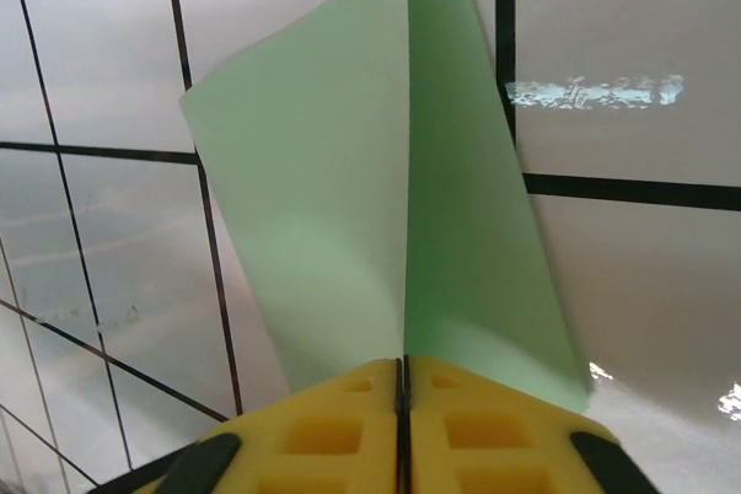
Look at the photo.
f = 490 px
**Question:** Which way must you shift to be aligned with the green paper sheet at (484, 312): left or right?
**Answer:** right

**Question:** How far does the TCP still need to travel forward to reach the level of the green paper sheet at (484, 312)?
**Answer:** 0.016m

